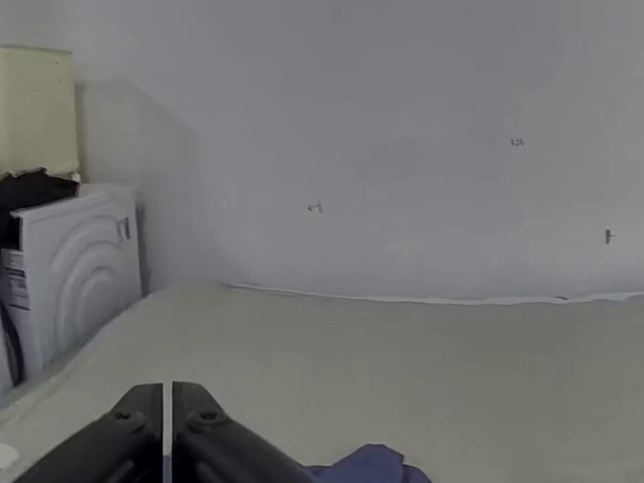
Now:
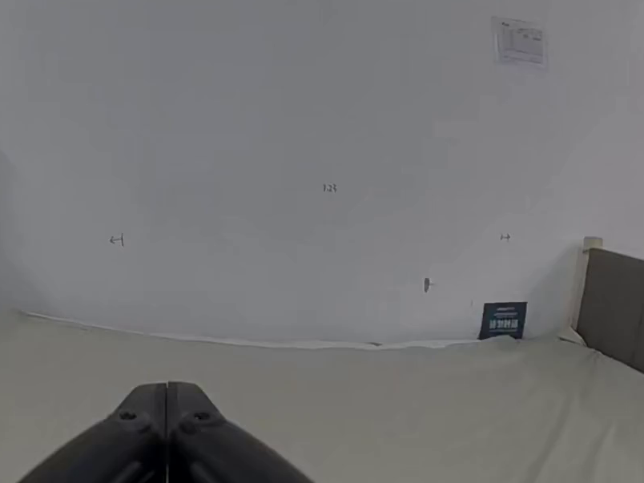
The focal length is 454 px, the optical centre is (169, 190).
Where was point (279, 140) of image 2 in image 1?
[465, 97]
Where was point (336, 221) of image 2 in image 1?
[525, 175]
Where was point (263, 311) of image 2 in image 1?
[459, 269]
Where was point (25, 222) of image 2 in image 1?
[219, 196]
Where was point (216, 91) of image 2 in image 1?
[400, 53]
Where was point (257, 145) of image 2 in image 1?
[445, 104]
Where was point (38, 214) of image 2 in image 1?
[232, 187]
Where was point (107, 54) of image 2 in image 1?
[286, 24]
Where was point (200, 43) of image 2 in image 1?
[378, 6]
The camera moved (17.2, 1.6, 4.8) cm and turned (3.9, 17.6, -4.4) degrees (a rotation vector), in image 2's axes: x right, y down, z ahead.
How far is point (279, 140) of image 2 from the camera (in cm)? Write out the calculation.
Match in image 1: (465, 97)
Lens distortion: too large to triangulate
Estimated depth ~ 131.4 cm
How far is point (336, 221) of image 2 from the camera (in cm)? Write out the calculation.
Match in image 1: (525, 175)
Lens distortion: too large to triangulate
Estimated depth ~ 128.8 cm
